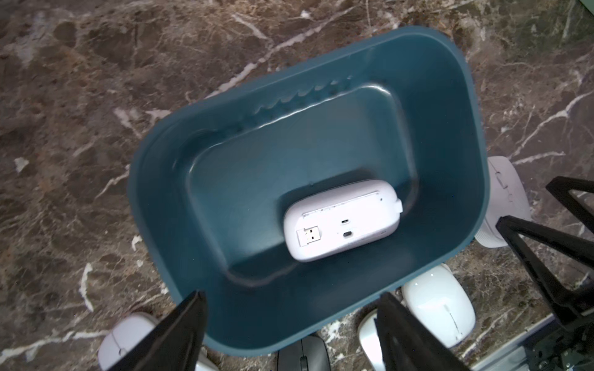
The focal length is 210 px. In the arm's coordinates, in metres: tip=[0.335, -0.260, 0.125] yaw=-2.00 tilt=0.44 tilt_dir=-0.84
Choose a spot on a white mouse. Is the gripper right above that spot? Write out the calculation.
White mouse: at (436, 298)
Spot straight below the gripper: (269, 232)
Offset right in the image ~ 0.176 m
Offset up in the image ~ -0.071 m
Image right, in the arm's axes = (cos(yaw), sin(yaw)) = (cos(-2.00), sin(-2.00)) = (-0.416, -0.909)
Image up, in the arm's axes = (-sin(yaw), cos(yaw)) = (0.909, -0.416)
Move = offset right * image right + offset up * image up = 0.176 * (-0.416, -0.909) + (-0.071) * (0.909, -0.416) = (-0.138, -0.130) m
Target = tip + move = (0.335, -0.260) + (-0.138, -0.130) = (0.197, -0.390) m
Distance to move = sqrt((-0.138)**2 + (-0.130)**2) = 0.190 m
Lined up (within 0.02 m)? 0.190 >= 0.02, so no
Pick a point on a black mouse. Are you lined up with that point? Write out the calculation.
Black mouse: at (304, 356)
Spot straight below the gripper: (269, 232)
Offset right in the image ~ 0.033 m
Offset up in the image ~ -0.118 m
Image right, in the arm's axes = (cos(yaw), sin(yaw)) = (cos(-2.00), sin(-2.00)) = (-0.416, -0.909)
Image up, in the arm's axes = (-sin(yaw), cos(yaw)) = (0.909, -0.416)
Move = offset right * image right + offset up * image up = 0.033 * (-0.416, -0.909) + (-0.118) * (0.909, -0.416) = (-0.121, 0.019) m
Target = tip + move = (0.335, -0.260) + (-0.121, 0.019) = (0.214, -0.241) m
Distance to move = sqrt((-0.121)**2 + 0.019**2) = 0.122 m
Lined up (within 0.02 m)? 0.122 >= 0.02, so no
